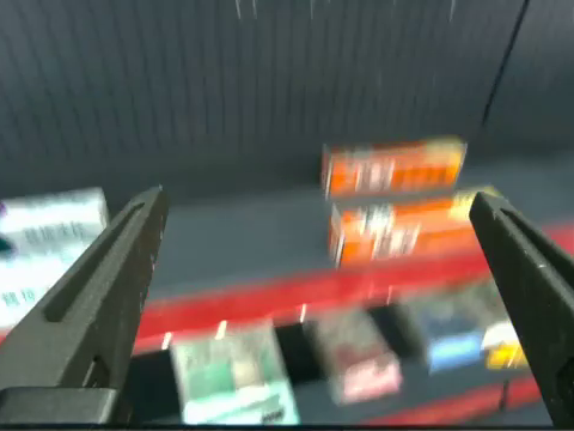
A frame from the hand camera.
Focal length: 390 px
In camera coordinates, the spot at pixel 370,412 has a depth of 67.6cm.
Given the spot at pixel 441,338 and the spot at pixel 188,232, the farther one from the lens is the spot at pixel 441,338.
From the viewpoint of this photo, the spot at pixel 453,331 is 77.4cm away.
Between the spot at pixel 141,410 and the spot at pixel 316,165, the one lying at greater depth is the spot at pixel 141,410.
